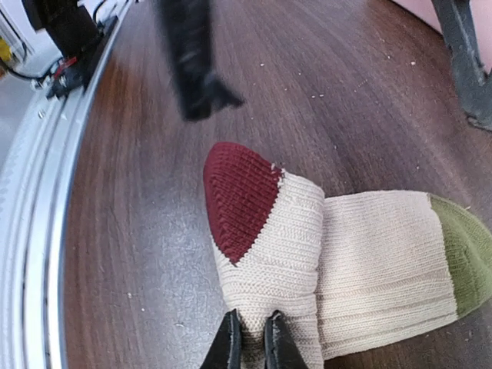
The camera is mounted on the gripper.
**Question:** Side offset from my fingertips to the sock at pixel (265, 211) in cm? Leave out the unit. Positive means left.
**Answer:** -0.4

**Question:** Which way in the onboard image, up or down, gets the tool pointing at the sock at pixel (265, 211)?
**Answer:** up

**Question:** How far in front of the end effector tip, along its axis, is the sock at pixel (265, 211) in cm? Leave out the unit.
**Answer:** 2.0

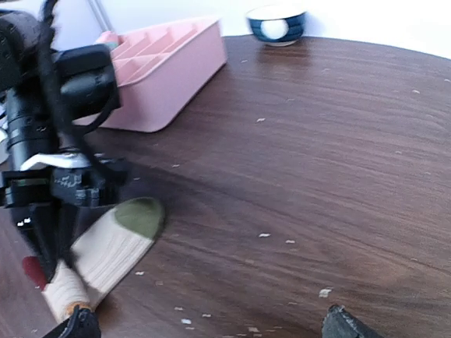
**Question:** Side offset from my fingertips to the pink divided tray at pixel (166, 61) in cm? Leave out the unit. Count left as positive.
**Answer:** +5.0

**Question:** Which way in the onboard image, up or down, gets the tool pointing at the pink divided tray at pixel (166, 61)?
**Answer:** up

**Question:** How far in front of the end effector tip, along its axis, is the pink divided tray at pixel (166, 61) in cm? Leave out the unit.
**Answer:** 26.7

